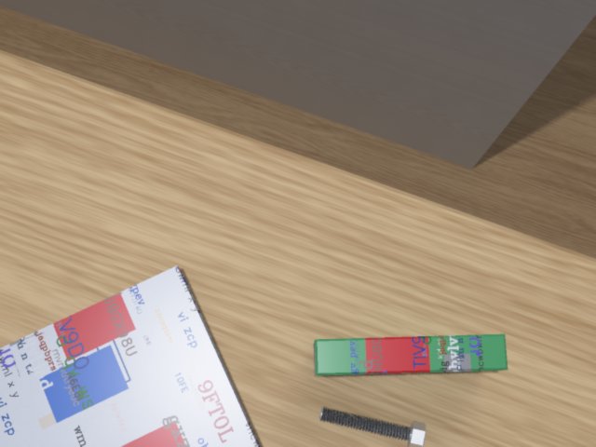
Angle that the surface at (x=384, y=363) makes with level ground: 0°
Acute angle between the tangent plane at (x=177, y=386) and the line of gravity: 90°
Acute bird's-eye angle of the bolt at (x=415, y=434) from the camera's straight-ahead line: 75°
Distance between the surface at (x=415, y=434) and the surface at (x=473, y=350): 2 in
